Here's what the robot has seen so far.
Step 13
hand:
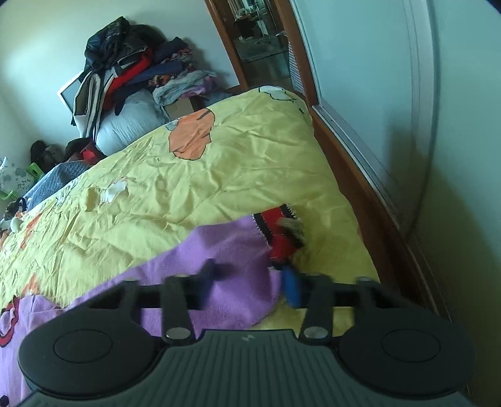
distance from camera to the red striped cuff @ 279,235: 16.0 cm
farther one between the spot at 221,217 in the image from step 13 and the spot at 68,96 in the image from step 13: the spot at 68,96 in the image from step 13
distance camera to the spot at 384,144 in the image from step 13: 54.1 cm
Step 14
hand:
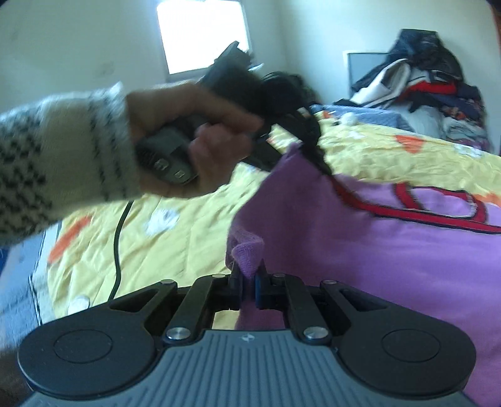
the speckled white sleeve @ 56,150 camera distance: 10.7 cm
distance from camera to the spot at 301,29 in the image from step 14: 226.0 cm
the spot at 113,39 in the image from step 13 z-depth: 122.3 cm
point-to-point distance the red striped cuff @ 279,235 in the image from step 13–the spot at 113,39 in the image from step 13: 200.8 cm
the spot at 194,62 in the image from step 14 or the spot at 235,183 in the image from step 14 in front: the spot at 235,183 in the image from step 14
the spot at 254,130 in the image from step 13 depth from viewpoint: 27.4 cm
